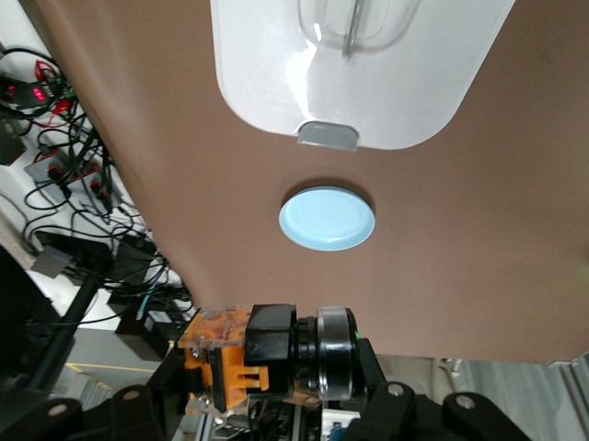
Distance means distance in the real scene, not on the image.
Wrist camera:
Measure how far the point at <309, 310> and the point at <161, 58> are from each other.
Answer: Roughly 30.6 in.
Please identify which of the point at <313, 154> and the point at <182, 294> is nearest the camera.
Answer: The point at <313, 154>, by the look of it.
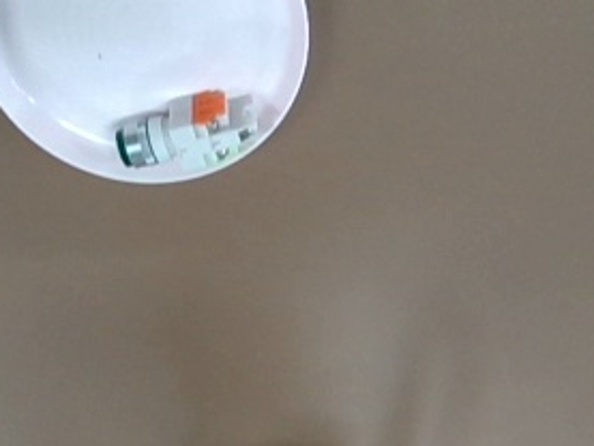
Measure how far the point at <320, 423> and the point at <67, 26> are from each other.
Answer: Roughly 15.1 in.
Please identify which of the point at <320, 61> and the point at <320, 423> is nearest the camera.
Answer: The point at <320, 61>, by the look of it.
